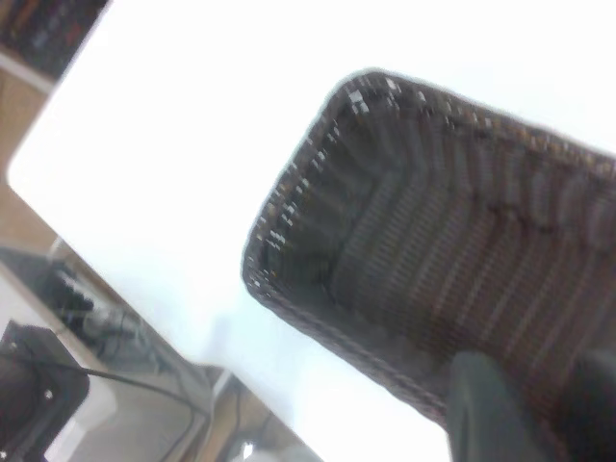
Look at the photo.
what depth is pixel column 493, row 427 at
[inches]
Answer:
3.7 in
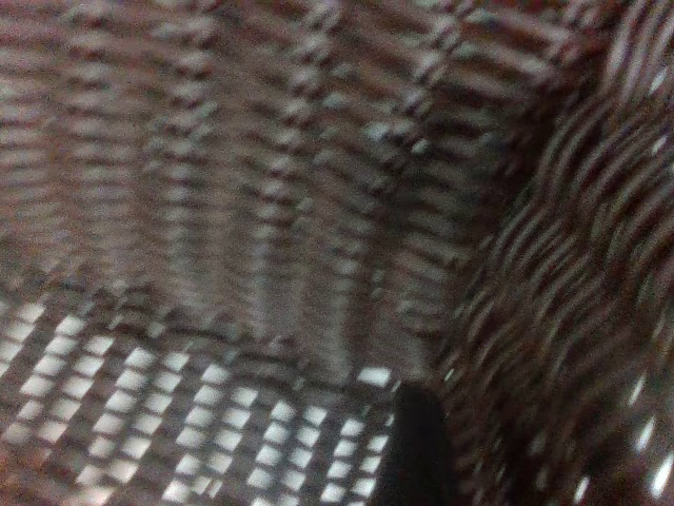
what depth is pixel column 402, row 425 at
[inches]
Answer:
4.2 in
